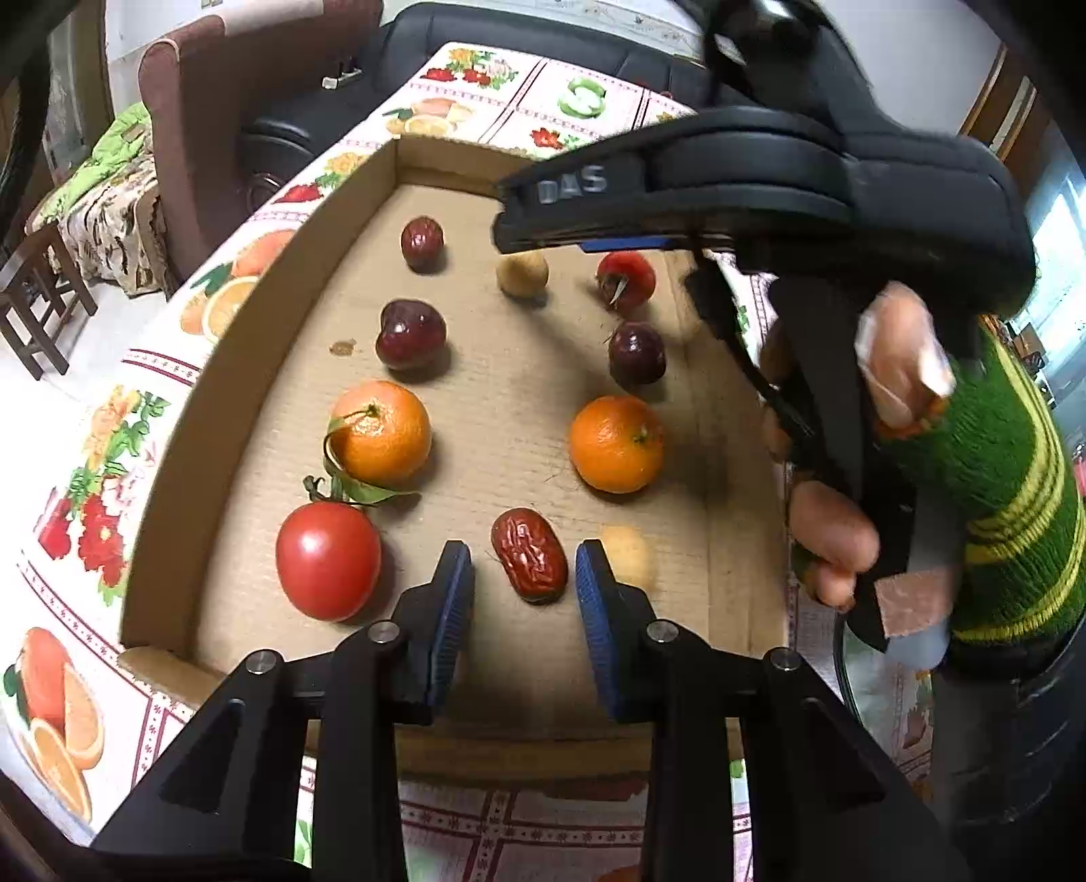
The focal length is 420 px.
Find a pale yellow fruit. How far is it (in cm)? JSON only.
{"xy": [522, 273], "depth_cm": 18.3}
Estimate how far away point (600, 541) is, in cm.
11.9
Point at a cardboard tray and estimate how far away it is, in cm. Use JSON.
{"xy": [205, 601], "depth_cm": 10.6}
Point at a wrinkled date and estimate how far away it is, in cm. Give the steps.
Location: (526, 543)
Endpoints: (509, 510), (553, 601)
Span in the image = √((553 − 509)² + (601 − 510)²) = 101 px
Actual span ≈ 3.2 cm
Depth = focal length × actual span ÷ span in the image = 420 × 3.2 ÷ 101 = 13.3 cm
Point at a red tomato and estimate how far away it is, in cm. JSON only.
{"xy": [326, 543], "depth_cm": 10.0}
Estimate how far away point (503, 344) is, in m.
0.182
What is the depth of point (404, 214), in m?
0.217
